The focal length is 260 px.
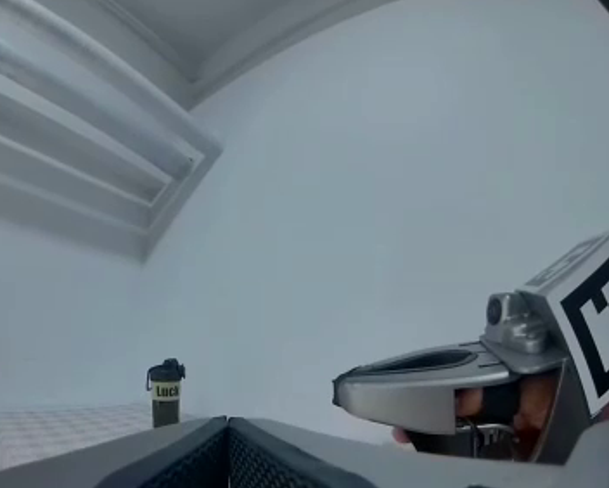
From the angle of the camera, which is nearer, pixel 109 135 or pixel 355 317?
pixel 355 317

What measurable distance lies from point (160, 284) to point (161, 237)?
25.7 centimetres

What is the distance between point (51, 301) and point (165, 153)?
882 mm

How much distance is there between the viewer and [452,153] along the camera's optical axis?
2.431 ft

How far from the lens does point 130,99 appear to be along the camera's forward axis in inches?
32.02

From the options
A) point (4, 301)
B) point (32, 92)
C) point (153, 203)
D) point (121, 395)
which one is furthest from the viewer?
point (153, 203)

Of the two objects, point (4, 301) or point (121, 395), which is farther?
point (121, 395)

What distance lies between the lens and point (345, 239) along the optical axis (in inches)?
31.26

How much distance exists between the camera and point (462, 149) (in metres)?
0.731

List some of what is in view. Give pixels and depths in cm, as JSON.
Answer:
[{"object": "bottle", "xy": [165, 395], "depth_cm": 55.5}]

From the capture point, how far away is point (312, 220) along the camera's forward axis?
862 millimetres

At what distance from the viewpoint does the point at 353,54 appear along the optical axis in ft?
3.410

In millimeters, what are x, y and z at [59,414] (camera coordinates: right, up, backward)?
(-809, -576, -517)

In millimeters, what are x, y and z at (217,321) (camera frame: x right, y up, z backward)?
(-313, -281, -885)

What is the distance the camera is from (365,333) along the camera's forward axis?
2.229ft

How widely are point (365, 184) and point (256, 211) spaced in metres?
0.399

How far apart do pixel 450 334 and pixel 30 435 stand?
1.089m

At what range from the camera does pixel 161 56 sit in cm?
163.3
